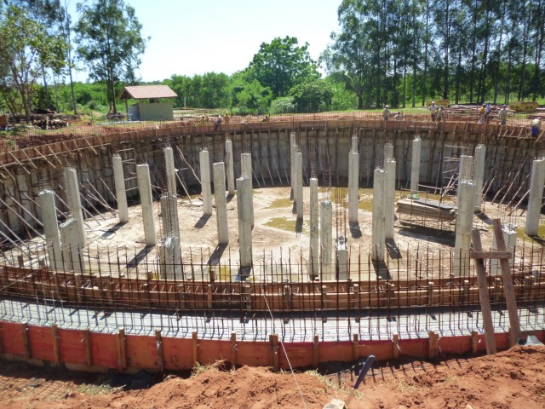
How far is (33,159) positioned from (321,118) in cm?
1937

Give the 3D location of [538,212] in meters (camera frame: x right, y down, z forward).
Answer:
(10.60, 0.32, 19.34)

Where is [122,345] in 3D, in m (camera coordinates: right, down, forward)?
(-3.45, 3.24, 11.16)

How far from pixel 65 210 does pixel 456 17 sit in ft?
121

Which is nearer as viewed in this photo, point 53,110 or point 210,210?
point 210,210

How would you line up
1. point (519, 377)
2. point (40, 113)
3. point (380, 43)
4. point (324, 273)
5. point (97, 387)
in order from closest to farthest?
point (519, 377), point (97, 387), point (324, 273), point (40, 113), point (380, 43)

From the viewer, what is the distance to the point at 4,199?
69.3 feet

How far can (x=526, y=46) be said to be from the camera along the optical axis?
4162cm

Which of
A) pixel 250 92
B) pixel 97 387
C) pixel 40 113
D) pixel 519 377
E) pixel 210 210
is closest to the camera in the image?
pixel 519 377

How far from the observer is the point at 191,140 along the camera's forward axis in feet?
99.0

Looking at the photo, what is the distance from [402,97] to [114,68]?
97.7 feet

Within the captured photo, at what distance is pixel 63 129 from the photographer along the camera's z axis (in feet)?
99.3

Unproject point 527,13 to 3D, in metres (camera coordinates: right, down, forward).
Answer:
(21.05, -15.78, 40.09)

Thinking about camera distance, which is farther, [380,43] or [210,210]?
[380,43]

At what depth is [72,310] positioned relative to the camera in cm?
1277

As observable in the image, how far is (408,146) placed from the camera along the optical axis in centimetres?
3036

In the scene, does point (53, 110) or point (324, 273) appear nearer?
point (324, 273)

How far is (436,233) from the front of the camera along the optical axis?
2031 centimetres

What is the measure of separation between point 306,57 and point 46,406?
59.2 m

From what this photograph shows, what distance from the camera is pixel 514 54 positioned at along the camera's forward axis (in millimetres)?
42750

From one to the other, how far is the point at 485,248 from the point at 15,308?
15819 mm

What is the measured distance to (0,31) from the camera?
27859 millimetres

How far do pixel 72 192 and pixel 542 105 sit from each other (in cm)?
3560
